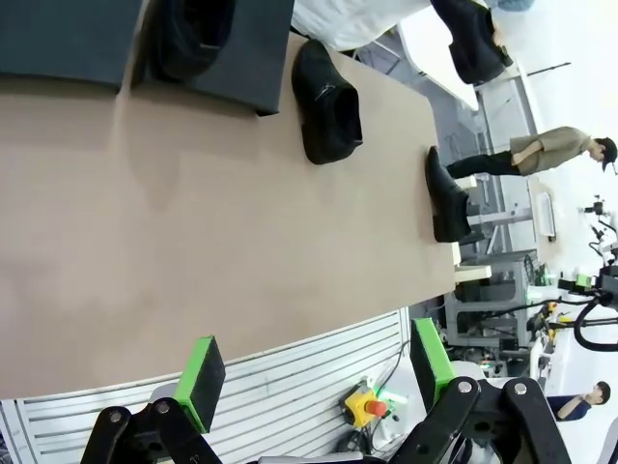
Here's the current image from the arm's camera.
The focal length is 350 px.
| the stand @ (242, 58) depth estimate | 45.4 cm |
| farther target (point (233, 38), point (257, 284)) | Point (257, 284) |
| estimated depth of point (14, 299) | 29.3 cm |
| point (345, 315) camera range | 65.1 cm |
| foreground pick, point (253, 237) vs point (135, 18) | Point (135, 18) |
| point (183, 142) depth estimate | 46.8 cm |
